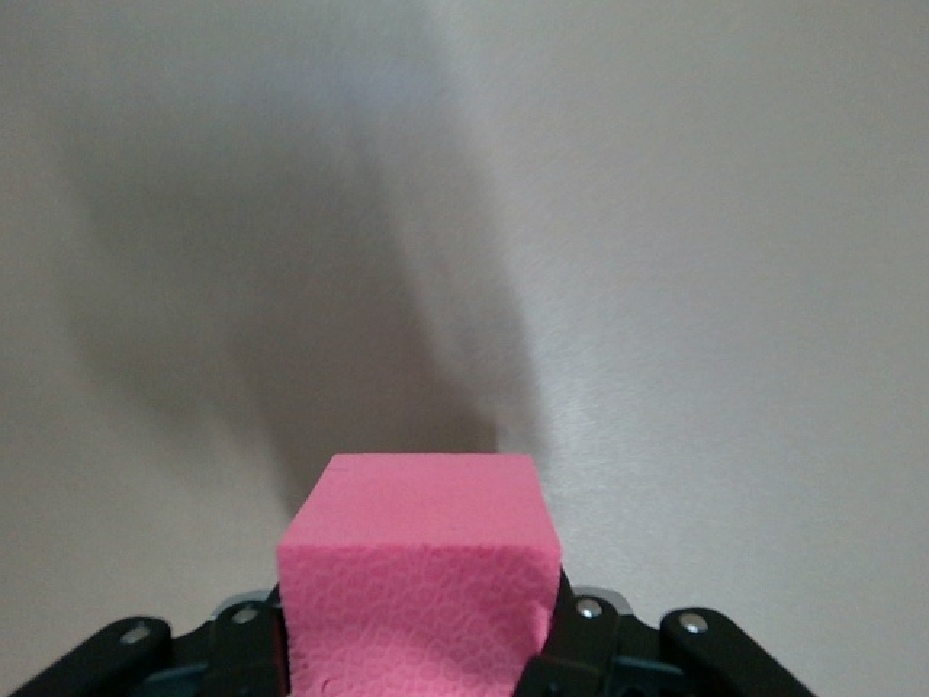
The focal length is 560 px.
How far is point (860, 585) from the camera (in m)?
0.21
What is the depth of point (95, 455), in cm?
18.8
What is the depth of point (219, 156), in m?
0.18
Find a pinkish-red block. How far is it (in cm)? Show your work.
Position in the image: (421, 559)
Edge pixels: (279, 575), (559, 575)
Apparent size = 559 - 279 = 280 px
Physical size ≈ 5.6 cm
Depth = focal length * physical size / apparent size = 560 * 5.6 / 280 = 11.2 cm
